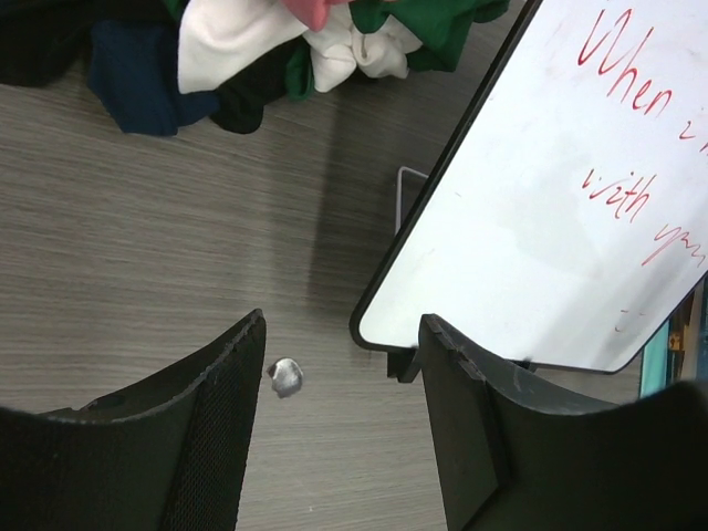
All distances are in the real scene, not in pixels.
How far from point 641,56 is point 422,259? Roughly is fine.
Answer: about 0.18 m
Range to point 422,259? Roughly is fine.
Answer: about 0.27 m
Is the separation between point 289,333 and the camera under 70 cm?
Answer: yes
